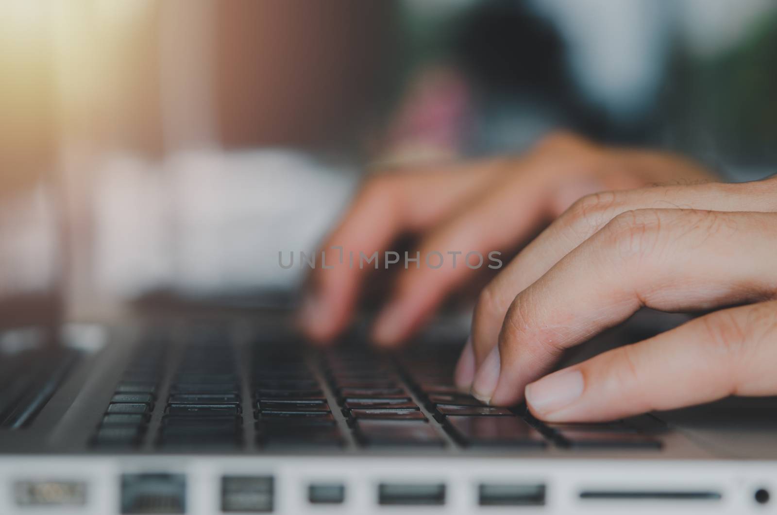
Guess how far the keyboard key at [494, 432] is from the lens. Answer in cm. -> 18.4 centimetres.
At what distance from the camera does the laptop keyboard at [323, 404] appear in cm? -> 20.4 centimetres.
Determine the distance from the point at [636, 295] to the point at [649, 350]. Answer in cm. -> 1.3 centimetres.
